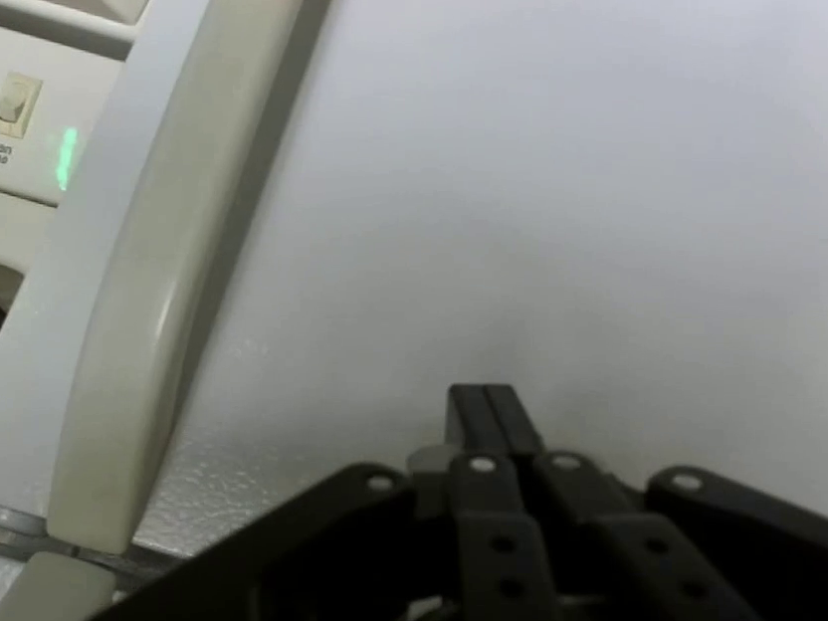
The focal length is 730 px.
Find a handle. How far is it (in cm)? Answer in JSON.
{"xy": [117, 424], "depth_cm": 21.2}
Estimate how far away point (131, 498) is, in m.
0.22
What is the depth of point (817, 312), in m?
0.23
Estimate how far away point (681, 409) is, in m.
0.23
